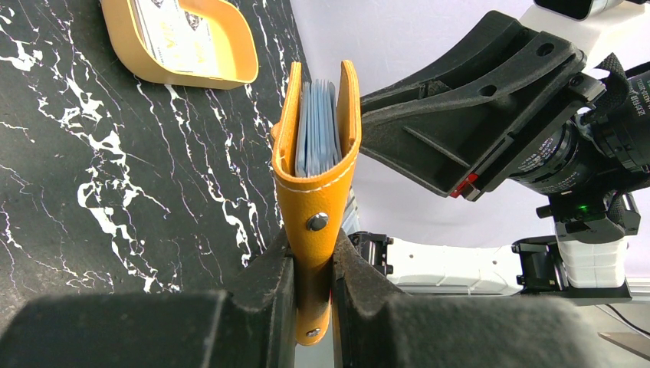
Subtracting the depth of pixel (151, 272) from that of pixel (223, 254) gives 90 mm.
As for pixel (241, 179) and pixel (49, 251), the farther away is pixel (241, 179).
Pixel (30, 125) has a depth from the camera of 245 mm.
